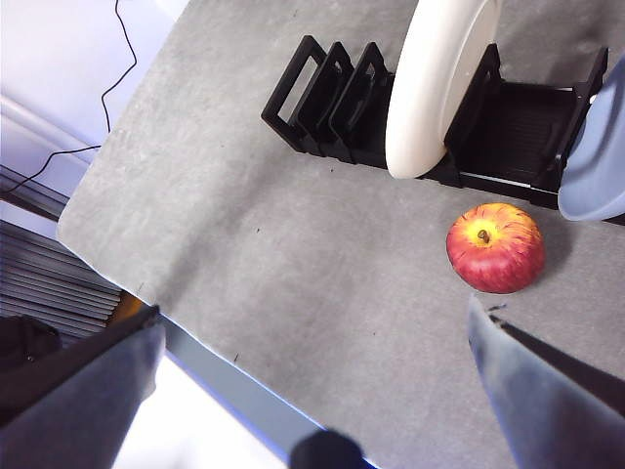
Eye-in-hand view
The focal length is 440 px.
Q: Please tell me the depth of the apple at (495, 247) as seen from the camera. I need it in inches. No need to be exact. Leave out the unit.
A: 13
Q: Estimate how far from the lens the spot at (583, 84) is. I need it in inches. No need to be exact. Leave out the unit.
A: 15
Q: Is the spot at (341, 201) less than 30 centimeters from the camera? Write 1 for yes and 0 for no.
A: 0
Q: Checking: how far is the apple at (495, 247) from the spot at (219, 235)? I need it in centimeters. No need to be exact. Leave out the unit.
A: 38
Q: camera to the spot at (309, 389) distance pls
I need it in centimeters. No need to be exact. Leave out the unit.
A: 44
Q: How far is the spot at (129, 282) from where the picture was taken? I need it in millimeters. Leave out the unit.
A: 659
